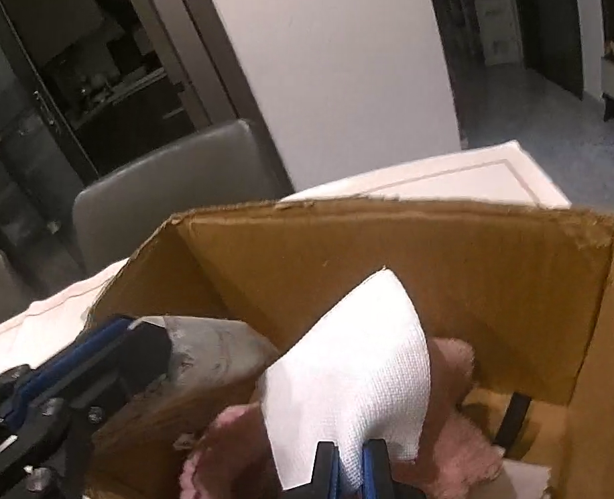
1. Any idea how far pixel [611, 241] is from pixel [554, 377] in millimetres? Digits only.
97
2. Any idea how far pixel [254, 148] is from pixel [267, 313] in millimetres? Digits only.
317
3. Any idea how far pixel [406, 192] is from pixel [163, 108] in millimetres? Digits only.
3133
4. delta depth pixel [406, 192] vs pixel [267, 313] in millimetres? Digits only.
190
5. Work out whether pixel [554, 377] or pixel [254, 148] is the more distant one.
pixel [254, 148]
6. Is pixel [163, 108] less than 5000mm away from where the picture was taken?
yes
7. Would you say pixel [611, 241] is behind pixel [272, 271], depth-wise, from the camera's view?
no
